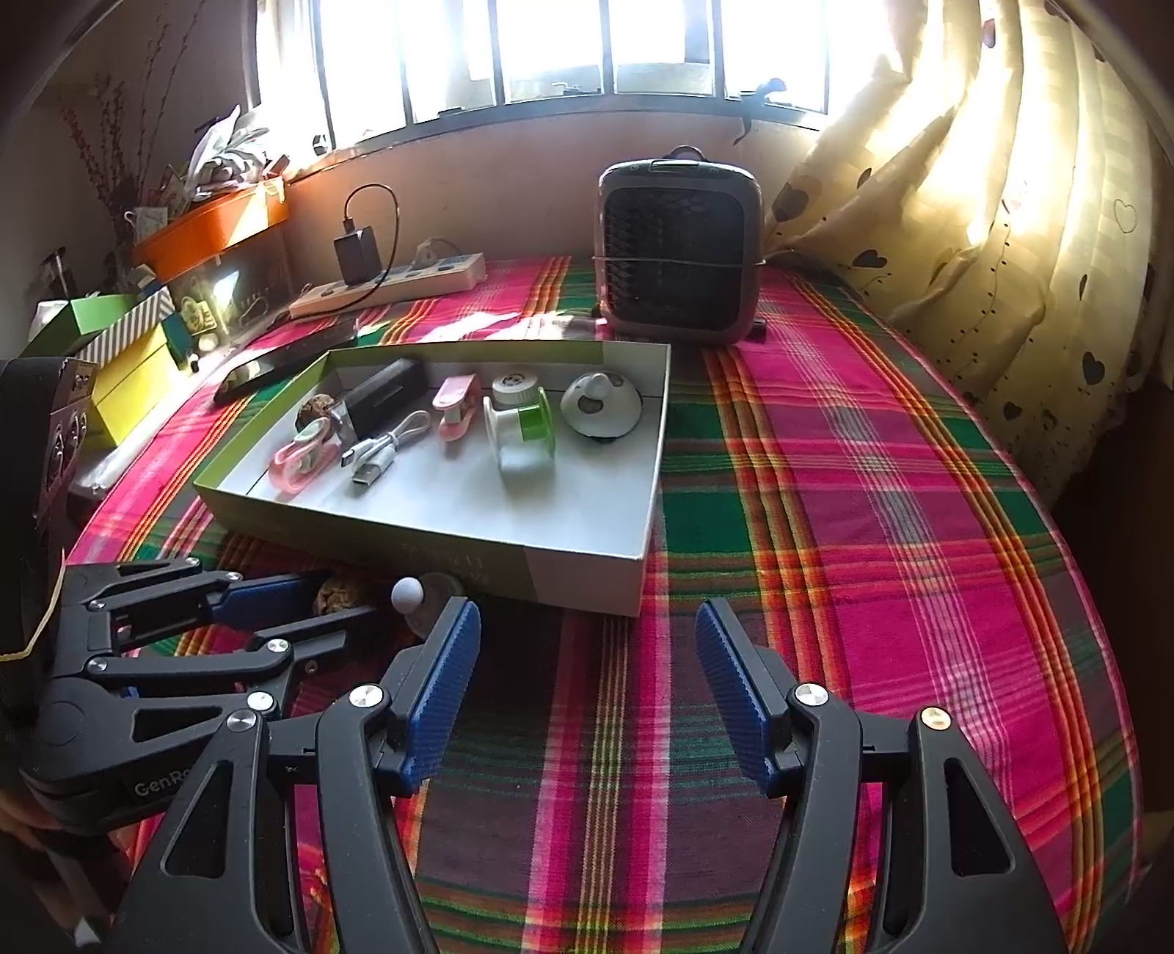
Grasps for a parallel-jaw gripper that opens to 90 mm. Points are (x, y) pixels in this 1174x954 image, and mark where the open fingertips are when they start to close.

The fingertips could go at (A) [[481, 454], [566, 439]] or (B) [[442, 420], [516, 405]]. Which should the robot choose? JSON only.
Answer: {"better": "A", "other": "misses"}

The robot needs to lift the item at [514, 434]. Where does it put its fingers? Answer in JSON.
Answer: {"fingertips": [[466, 451], [586, 446]]}

